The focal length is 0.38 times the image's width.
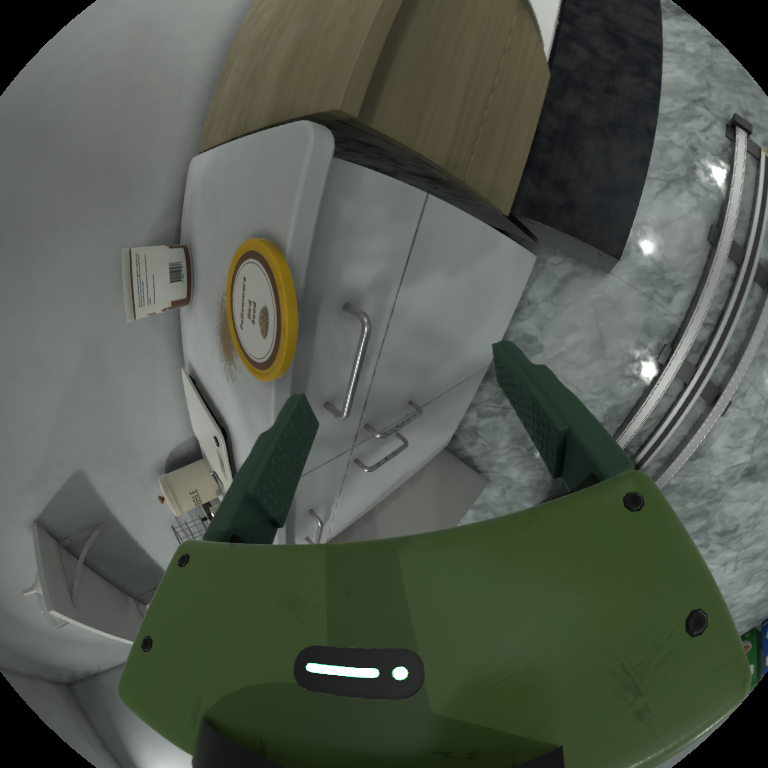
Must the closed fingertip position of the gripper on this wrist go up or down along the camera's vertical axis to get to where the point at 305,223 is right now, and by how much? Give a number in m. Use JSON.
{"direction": "up", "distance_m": 0.108}

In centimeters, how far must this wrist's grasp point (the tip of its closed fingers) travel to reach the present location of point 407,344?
29.2

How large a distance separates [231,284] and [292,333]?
0.10 meters

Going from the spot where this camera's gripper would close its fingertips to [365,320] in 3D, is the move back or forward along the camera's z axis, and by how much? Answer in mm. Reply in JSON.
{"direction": "forward", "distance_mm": 125}

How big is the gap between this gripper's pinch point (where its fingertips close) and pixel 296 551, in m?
0.11

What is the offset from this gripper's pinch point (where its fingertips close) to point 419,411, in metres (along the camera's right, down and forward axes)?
(0.059, 0.050, 0.393)

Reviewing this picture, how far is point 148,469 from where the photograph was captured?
1.757 ft

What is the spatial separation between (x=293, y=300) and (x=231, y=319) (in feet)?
0.36

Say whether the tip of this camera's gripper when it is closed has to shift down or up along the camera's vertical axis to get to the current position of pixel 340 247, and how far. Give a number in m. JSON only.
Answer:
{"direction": "up", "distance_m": 0.123}

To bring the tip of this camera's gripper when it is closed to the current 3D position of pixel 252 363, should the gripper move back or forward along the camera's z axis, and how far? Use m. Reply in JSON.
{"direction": "forward", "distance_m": 0.084}

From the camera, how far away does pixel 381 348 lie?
38.6cm

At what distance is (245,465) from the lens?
101 millimetres

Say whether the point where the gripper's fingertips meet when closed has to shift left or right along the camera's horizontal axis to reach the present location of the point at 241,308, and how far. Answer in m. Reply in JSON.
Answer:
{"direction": "left", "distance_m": 0.129}

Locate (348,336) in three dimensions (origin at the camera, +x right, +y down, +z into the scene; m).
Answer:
(-0.040, -0.053, 0.317)

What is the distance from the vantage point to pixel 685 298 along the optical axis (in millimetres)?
474

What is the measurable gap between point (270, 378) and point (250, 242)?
0.349ft

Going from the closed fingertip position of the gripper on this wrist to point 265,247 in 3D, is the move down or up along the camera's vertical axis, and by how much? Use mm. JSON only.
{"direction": "up", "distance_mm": 94}

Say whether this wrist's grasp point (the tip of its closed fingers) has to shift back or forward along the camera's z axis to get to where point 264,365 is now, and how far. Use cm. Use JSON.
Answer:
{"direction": "forward", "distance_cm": 6.9}

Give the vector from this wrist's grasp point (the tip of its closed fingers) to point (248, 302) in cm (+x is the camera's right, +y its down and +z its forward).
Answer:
(-11.7, -6.7, 6.2)

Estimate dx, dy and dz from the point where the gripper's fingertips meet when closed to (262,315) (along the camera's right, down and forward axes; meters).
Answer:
(-0.098, -0.052, 0.051)
